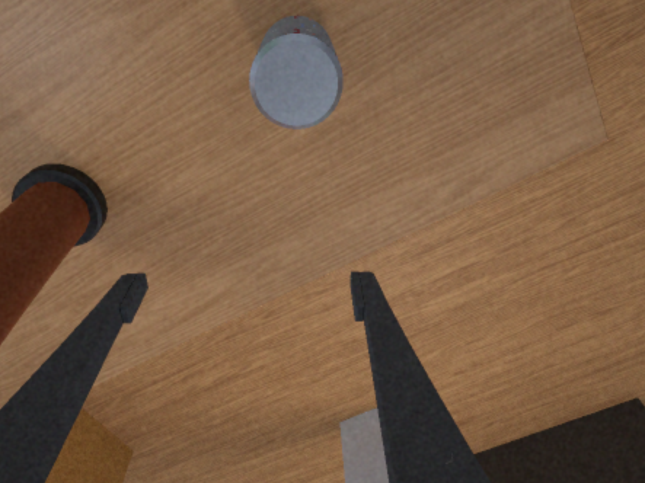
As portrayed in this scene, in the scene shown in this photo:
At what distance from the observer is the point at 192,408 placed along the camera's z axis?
5.862 feet

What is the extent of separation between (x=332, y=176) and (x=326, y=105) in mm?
163

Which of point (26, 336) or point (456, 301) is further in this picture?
point (456, 301)

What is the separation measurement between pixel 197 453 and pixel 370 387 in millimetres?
763

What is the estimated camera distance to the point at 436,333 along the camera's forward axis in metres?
1.644

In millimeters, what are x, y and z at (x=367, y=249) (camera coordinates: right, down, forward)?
(51, 9, 547)

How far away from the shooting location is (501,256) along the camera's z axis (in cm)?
149.2

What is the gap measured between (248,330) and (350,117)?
4.081ft

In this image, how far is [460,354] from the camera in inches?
66.81

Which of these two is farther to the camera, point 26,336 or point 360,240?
point 26,336

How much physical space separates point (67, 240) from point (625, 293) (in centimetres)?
167.8

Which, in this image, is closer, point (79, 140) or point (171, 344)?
point (79, 140)

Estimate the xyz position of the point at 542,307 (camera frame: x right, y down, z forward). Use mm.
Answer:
(721, 216, 1603)

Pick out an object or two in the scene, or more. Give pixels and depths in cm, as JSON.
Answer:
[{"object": "can", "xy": [296, 74], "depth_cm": 32.7}]

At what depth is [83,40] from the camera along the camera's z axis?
1.377ft

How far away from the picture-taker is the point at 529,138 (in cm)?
48.7

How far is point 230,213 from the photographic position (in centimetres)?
51.6

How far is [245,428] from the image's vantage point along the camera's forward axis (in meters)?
1.856
